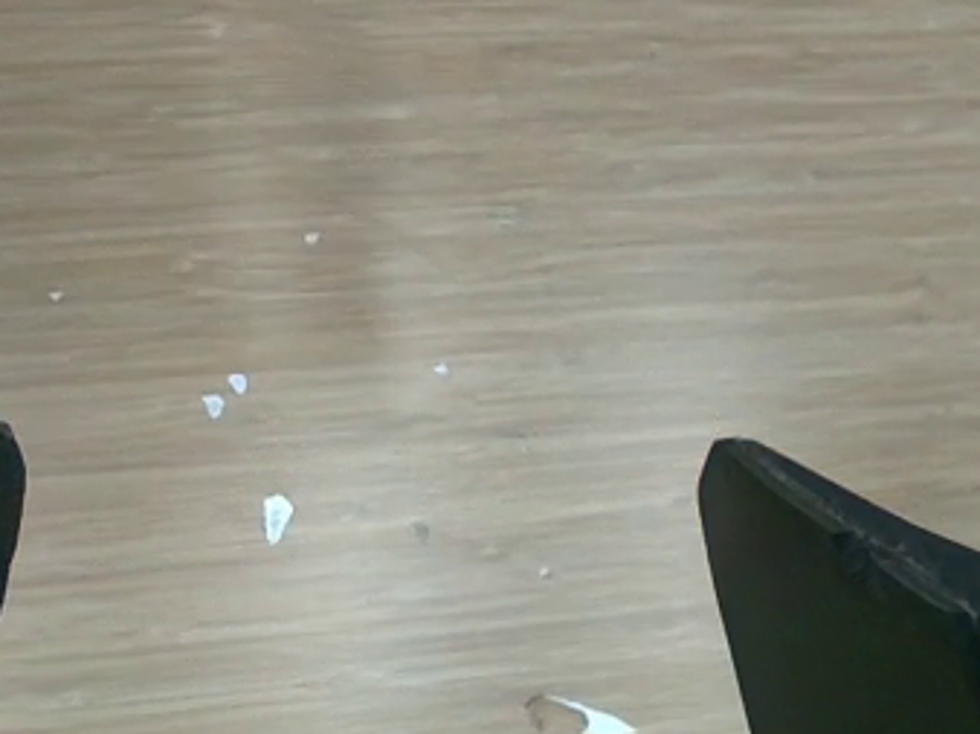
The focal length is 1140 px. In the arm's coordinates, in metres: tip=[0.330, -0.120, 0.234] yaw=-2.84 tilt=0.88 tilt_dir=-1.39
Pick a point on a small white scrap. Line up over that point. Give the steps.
Small white scrap: at (604, 726)
Spot straight below the gripper: (280, 369)
Gap right in the image ≈ 0.110 m
Gap up in the image ≈ -0.123 m
Image right, in the arm's axes = (cos(yaw), sin(yaw)) = (cos(-2.84), sin(-2.84)) = (-0.955, -0.297)
Image up, in the arm's axes = (-sin(yaw), cos(yaw)) = (0.297, -0.955)
Move = gap right × image right + gap up × image up = 0.110 × (-0.955, -0.297) + (-0.123) × (0.297, -0.955) = (-0.142, 0.085) m
Target = tip + move = (0.330, -0.120) + (-0.142, 0.085) = (0.188, -0.035) m
Distance to move = √((-0.142)² + 0.085²) = 0.165 m
Lined up before moving (within 0.02 m)? 0.165 ≥ 0.02, so no
